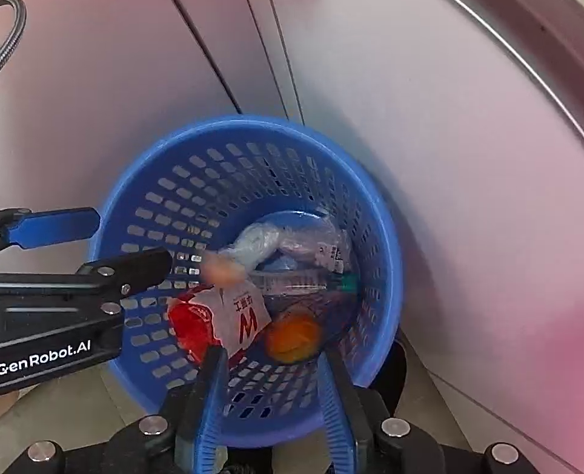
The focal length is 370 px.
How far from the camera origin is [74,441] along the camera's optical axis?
0.76 metres

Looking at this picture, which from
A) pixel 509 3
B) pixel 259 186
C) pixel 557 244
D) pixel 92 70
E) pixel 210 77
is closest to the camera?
pixel 509 3

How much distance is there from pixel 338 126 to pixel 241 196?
0.17 m

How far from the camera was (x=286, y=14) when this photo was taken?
0.21 meters

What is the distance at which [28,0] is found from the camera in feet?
0.48

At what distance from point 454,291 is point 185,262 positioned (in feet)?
0.97

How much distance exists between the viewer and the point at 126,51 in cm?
23.4

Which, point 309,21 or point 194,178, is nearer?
point 309,21

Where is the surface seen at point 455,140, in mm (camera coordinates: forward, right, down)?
(143, 69, -41)

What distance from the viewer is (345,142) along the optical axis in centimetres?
30.5

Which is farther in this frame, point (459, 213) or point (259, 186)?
point (259, 186)

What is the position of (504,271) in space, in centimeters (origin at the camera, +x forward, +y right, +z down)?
(16.5, 10.7, 1.6)

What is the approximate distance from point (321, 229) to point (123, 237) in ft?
0.81

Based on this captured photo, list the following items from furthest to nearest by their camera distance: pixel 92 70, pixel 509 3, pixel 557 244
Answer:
pixel 92 70, pixel 557 244, pixel 509 3

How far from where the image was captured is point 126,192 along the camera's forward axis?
0.948 ft

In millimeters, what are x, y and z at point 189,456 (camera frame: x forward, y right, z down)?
(65, -20, 45)

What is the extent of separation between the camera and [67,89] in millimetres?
225

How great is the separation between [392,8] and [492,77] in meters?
0.05

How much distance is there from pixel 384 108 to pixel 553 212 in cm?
11.2

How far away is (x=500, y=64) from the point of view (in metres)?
0.09

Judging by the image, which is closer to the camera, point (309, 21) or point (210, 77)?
point (309, 21)

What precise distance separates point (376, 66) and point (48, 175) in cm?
28.2

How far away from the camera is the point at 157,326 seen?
1.126 ft
